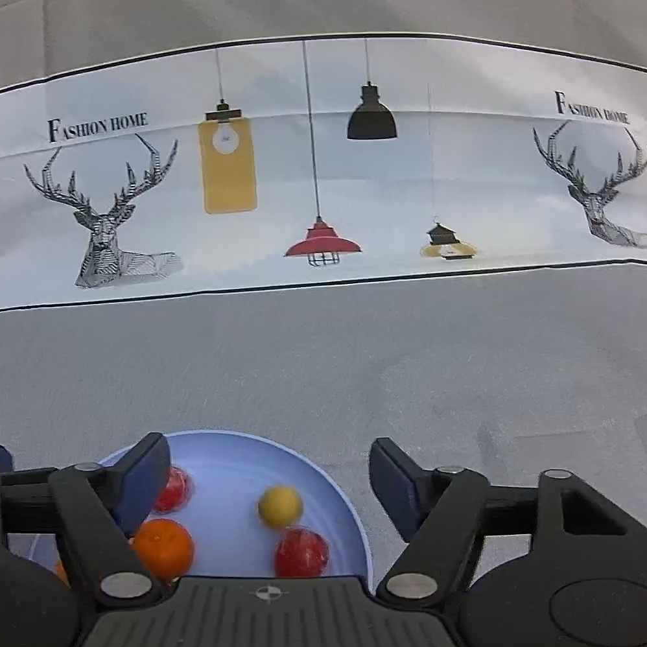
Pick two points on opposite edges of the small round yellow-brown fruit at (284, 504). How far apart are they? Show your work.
Physical size ≈ 2.7 cm
Opposite edges: (258, 513), (301, 499)
Size in the image = √((301 - 258)² + (513 - 499)²) = 45 px
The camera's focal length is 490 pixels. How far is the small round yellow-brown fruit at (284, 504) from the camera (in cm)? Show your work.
Distance = focal length · physical size / size in the image = 490 · 2.7 / 45 = 29.4 cm
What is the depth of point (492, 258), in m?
0.477
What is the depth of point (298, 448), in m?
0.328
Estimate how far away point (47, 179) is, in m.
0.535
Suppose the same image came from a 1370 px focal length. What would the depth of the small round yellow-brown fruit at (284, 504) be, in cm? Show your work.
Distance = focal length · physical size / size in the image = 1370 · 2.7 / 45 = 82.2 cm
